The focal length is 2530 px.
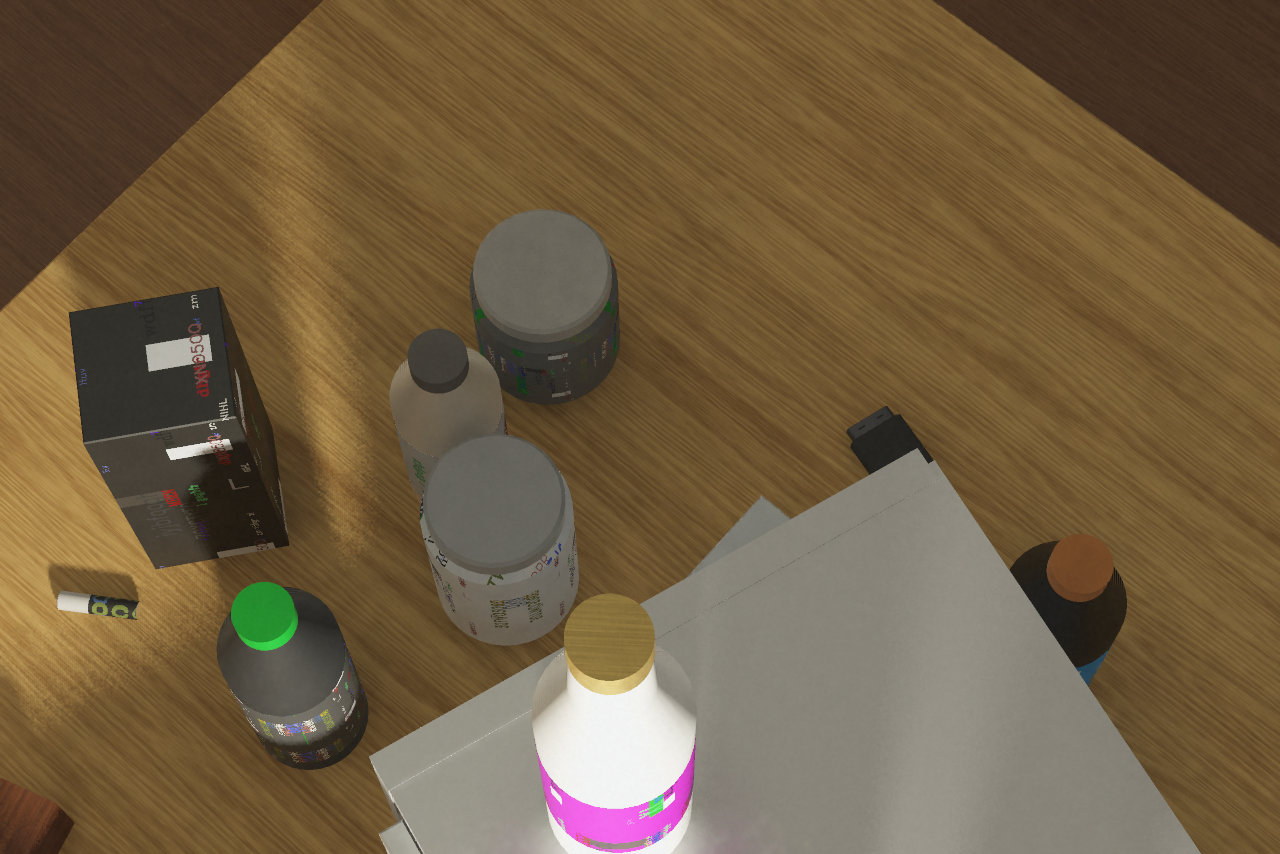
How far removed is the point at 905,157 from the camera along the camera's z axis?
148.8cm

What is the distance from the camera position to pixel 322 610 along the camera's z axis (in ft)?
4.09

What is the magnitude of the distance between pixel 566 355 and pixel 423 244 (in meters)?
0.15

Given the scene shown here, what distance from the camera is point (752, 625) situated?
1075 mm

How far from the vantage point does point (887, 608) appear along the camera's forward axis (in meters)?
1.08

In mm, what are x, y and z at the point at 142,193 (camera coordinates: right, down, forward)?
(-291, -137, 1483)

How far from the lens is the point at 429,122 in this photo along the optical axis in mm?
1499

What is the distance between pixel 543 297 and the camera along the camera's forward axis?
1348 mm

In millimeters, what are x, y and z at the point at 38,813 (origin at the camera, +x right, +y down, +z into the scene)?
(-309, 198, 1301)

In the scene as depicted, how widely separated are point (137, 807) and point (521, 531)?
269 mm

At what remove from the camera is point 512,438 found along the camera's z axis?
1.28 m

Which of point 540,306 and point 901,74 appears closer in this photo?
point 540,306

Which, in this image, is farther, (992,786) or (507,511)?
(507,511)

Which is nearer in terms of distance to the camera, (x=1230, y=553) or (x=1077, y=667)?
(x=1077, y=667)

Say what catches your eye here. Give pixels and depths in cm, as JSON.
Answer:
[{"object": "bottle", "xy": [615, 734], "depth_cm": 88.0}, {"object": "jar", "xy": [546, 306], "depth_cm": 134.6}]

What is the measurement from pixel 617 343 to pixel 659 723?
21.88 inches

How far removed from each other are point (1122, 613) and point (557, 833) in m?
0.36

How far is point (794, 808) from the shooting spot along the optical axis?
3.429 feet
